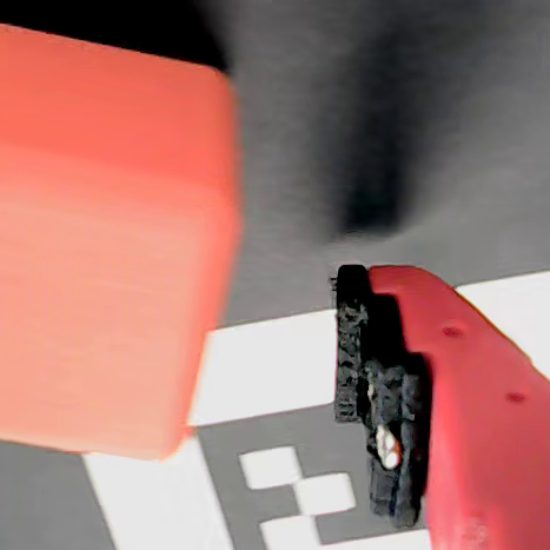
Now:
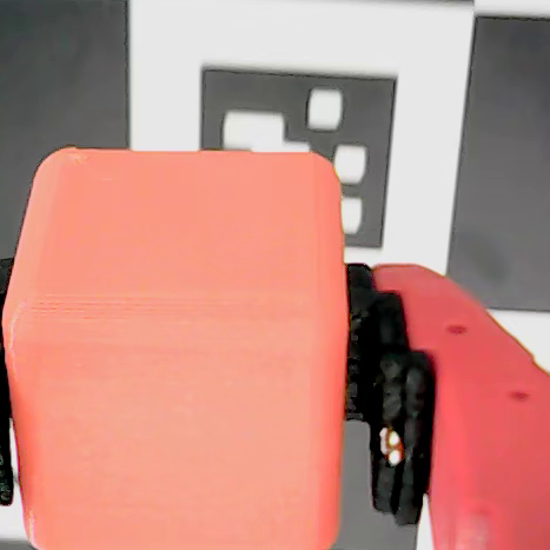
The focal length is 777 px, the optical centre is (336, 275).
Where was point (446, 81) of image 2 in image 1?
out of view
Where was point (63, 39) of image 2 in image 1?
out of view
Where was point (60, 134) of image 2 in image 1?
out of view
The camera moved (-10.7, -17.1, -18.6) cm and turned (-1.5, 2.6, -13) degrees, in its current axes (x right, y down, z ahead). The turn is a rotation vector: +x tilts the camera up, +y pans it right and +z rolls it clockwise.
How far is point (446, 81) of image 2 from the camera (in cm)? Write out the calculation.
In image 1: out of view, so can't triangulate
Depth by eye: about 15.1 cm
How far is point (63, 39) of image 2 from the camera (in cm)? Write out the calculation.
In image 1: out of view, so can't triangulate
Depth by eye: about 14.8 cm
